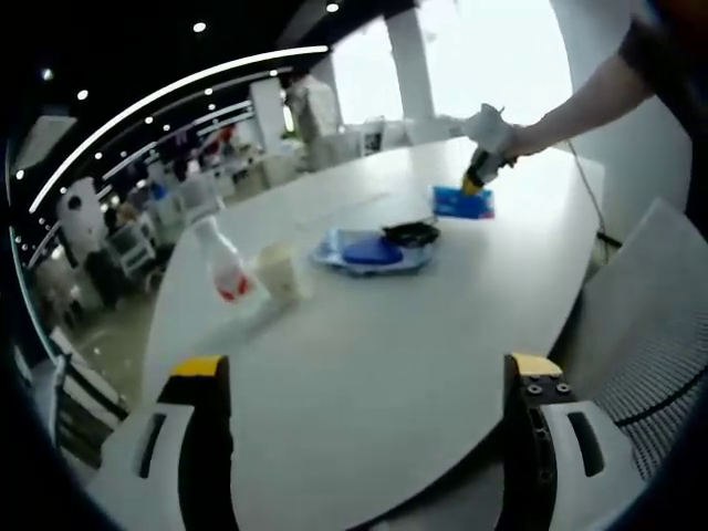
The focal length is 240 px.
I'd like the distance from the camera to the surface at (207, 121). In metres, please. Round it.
3.98 m
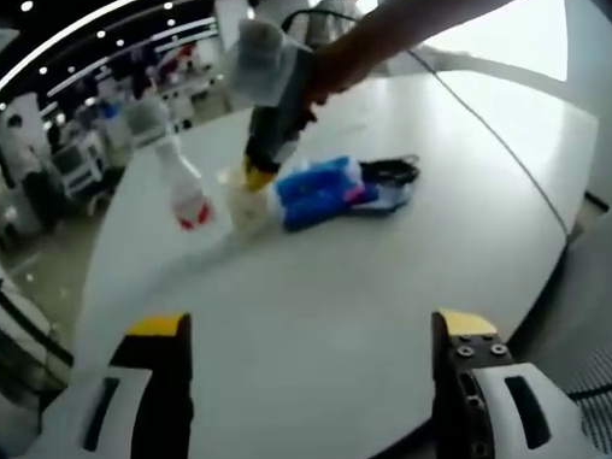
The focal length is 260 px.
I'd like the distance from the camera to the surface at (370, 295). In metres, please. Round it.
0.27 m
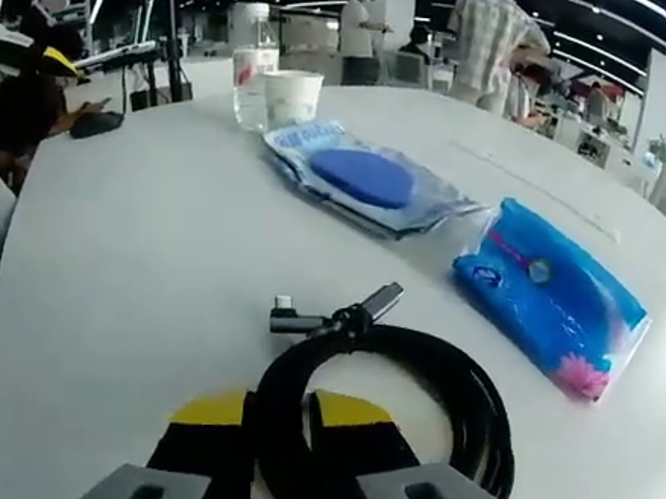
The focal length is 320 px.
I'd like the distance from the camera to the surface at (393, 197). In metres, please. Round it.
0.25 m
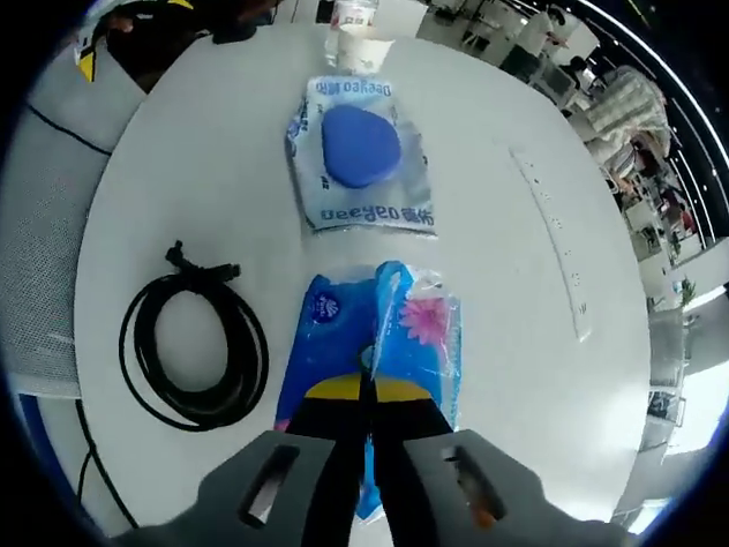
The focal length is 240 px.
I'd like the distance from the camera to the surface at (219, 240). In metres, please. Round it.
0.16 m
